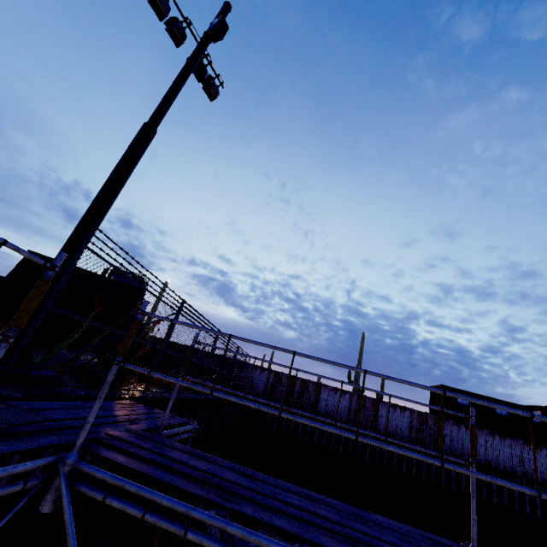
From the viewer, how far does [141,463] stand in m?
2.46

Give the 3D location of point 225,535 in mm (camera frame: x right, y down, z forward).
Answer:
(-2277, 12354, 12898)

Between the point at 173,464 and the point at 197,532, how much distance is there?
81 centimetres

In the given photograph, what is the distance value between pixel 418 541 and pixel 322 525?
42.4 inches

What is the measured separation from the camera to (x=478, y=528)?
14.0m

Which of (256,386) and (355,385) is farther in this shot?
(256,386)

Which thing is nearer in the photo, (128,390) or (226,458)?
(128,390)

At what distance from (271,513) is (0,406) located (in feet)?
9.49

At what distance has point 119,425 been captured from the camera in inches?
140

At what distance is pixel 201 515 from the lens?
6.62 feet

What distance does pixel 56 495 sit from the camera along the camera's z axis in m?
2.14

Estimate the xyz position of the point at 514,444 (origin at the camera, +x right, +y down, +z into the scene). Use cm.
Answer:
(1512, 1077, 1719)

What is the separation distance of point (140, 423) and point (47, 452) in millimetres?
1453

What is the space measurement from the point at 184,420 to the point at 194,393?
607cm

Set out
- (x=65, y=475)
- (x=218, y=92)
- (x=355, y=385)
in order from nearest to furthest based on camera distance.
(x=65, y=475) < (x=355, y=385) < (x=218, y=92)

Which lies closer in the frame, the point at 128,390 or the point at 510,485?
the point at 510,485

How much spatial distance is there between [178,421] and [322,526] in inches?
128

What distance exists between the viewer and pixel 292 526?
214 centimetres

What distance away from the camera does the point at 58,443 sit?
7.79 ft

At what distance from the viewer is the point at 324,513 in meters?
2.59

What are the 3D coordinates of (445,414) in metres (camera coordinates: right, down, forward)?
(14.12, 11.53, 22.42)

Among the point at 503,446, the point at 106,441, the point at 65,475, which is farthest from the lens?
the point at 503,446

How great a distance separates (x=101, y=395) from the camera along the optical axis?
2445 millimetres
